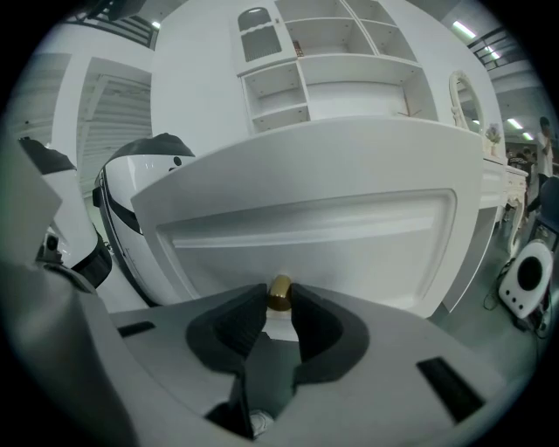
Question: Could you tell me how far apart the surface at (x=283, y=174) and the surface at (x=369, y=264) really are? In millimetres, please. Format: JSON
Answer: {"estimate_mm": 102}

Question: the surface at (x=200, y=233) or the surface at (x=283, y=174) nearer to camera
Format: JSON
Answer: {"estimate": "surface at (x=283, y=174)"}

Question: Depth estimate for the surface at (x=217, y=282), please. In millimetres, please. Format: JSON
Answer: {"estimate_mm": 126}

